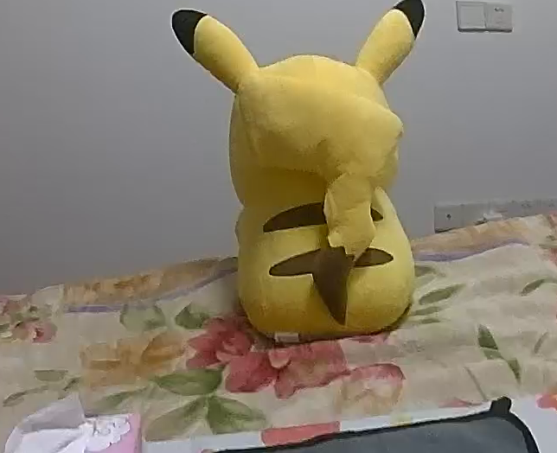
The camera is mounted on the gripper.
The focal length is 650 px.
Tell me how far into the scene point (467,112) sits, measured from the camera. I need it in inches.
72.0in, roughly.
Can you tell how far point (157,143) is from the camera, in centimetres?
Estimated at 175.2cm.
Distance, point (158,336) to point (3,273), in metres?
Just about 1.121m.
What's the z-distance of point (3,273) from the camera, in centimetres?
Estimated at 179.6cm.
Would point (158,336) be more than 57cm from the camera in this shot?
Yes.
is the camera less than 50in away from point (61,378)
Yes.
